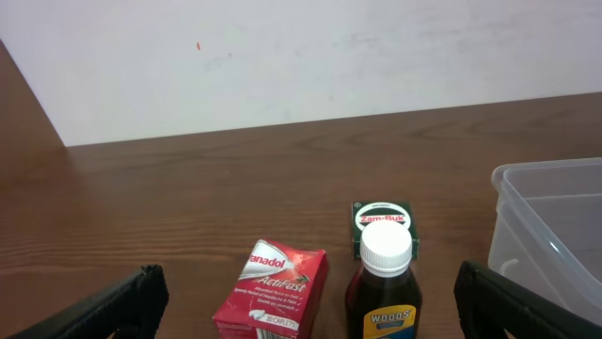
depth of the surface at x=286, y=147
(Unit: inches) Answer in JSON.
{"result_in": 21.2}

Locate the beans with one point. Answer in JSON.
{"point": null}

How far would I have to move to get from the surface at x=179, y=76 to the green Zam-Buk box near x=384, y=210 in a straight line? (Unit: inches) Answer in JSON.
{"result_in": 18.1}

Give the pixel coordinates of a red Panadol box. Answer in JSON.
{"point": [274, 292]}

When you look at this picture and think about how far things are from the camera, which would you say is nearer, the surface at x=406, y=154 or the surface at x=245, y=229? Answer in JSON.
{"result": "surface at x=245, y=229"}

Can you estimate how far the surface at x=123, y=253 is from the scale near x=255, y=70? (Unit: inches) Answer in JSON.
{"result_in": null}

